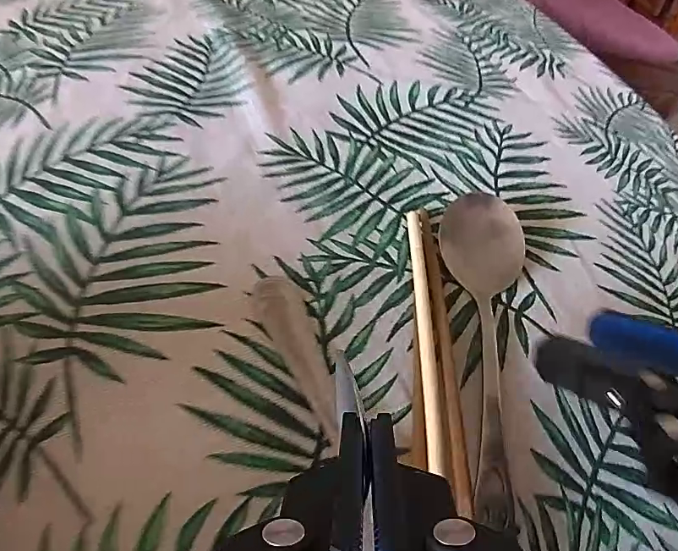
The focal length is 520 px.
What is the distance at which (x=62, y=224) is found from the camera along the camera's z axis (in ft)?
0.676

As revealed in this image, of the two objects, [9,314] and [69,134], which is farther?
[69,134]

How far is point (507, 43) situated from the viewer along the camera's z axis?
1.327 feet

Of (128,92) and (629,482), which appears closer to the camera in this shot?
(629,482)

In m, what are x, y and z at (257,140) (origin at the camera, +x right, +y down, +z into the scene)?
(-0.043, -0.070, 0.262)

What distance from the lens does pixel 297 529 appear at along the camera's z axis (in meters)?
0.077

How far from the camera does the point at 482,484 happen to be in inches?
6.65

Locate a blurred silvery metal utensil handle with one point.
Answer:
[280,309]

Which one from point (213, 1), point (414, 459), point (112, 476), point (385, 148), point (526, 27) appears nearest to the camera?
point (112, 476)

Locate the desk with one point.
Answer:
(115, 131)

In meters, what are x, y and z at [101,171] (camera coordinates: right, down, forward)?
(-0.116, -0.052, 0.233)

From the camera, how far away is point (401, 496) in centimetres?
9.0

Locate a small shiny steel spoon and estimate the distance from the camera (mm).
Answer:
(482, 245), 227 mm

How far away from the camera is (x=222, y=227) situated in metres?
0.223

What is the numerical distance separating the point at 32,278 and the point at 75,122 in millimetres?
108

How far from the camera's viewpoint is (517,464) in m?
0.176

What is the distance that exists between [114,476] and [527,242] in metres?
0.213

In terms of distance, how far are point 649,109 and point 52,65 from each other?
18.81 inches

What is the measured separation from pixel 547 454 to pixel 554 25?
46.6cm

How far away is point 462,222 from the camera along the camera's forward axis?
229 millimetres
